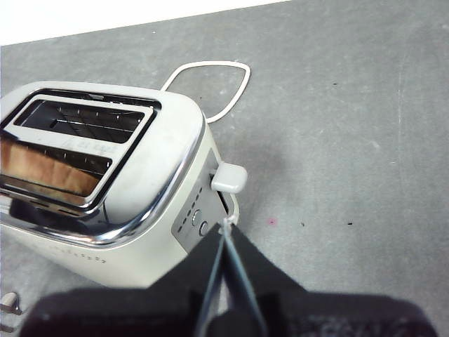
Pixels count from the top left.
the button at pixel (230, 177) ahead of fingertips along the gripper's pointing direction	14.3 centimeters
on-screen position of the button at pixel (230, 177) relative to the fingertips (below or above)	above
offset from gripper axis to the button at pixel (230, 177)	right: 0.1 centimeters, then down: 3.7 centimeters
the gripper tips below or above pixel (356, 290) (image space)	above
